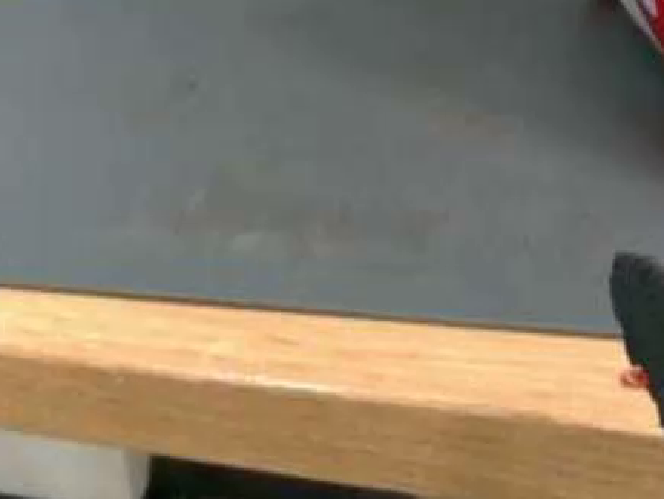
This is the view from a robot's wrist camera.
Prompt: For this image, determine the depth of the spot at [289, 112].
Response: ~0.355 m

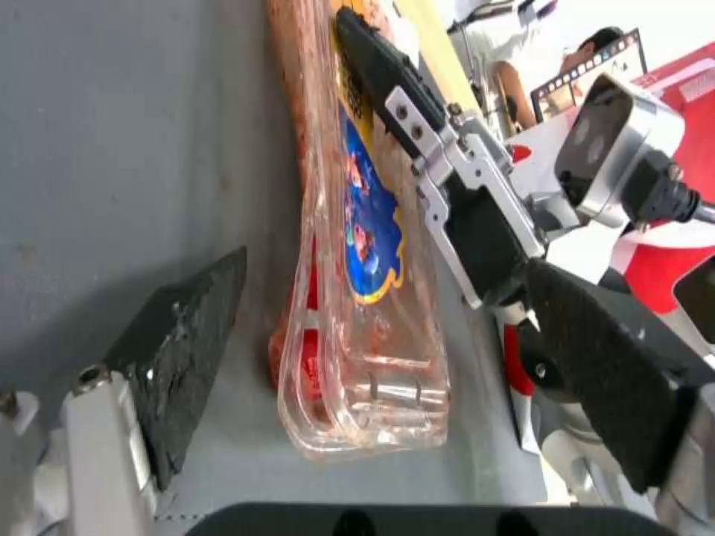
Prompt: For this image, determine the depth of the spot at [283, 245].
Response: ~0.163 m

